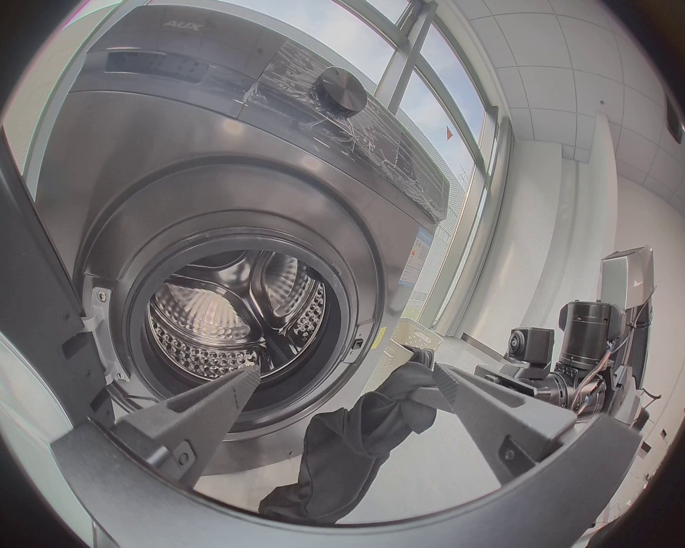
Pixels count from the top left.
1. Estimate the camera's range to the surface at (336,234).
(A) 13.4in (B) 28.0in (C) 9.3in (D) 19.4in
C
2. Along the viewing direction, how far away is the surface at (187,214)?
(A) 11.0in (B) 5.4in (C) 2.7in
B
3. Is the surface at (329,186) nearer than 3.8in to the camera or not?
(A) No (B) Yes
A
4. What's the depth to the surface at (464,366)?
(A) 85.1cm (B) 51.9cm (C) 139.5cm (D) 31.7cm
C
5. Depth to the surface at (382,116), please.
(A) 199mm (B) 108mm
A
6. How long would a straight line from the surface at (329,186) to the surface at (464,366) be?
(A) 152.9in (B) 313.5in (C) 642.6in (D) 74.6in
D
